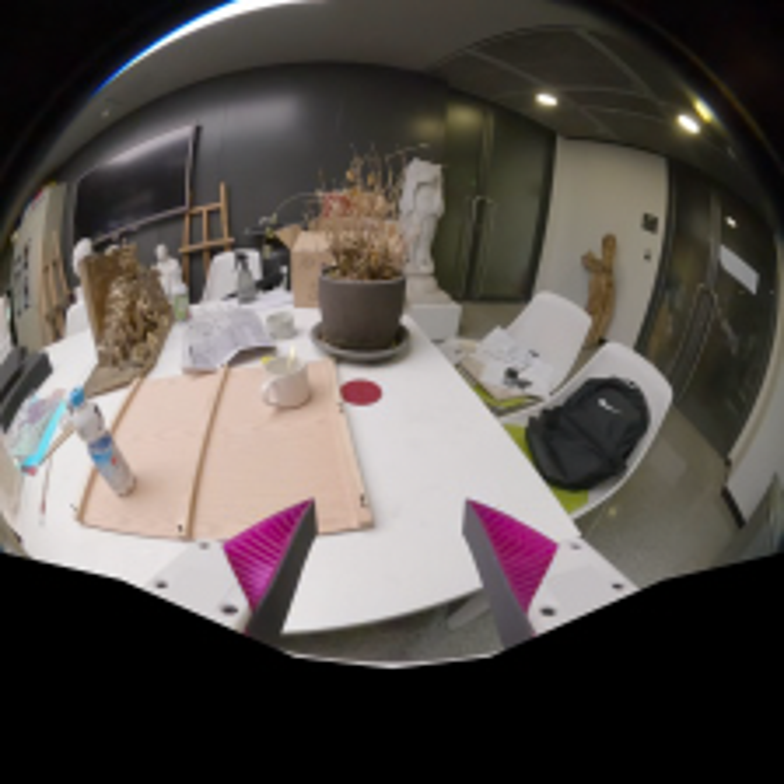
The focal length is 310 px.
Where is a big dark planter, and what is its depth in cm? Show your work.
Pixel: (355, 313)
Edges: (323, 309), (400, 309)
Span in the image = 400 - 323 = 77 px
Actual span ~ 18.5 cm
Depth = focal length * actual span / span in the image = 310 * 18.5 / 77 = 74.5 cm
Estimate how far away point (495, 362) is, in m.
1.366
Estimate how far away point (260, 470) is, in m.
0.454
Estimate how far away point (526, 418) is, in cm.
108.8
